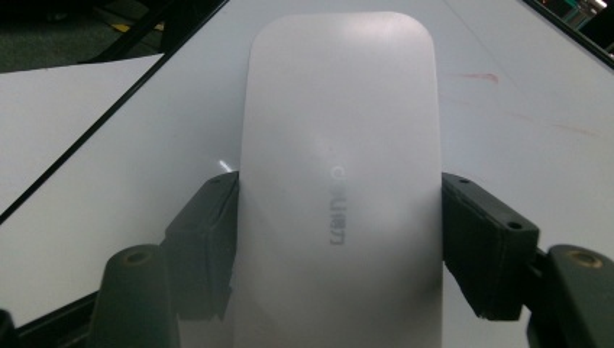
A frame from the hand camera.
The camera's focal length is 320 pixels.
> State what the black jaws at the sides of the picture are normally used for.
They are used to grip and hold objects.
> How far is pixel [383, 131] away from pixel [355, 151] in cm?
1.0 centimeters
> distance from camera to the point at pixel [341, 180] in cm?
8.9 centimeters
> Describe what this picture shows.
A pale, rounded rectangular object with faint grey lettering sits between two black gripper jaws above a white tabletop.
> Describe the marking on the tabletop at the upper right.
A faint reddish smear
> What depth does the camera see pixel [278, 326] at in cm?
8.7 centimeters
